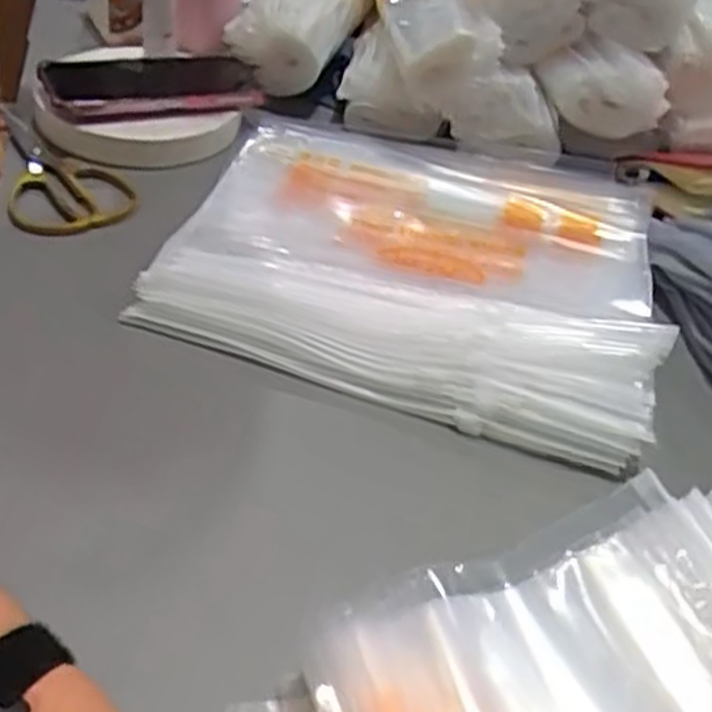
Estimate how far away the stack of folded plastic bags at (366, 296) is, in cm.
60.6
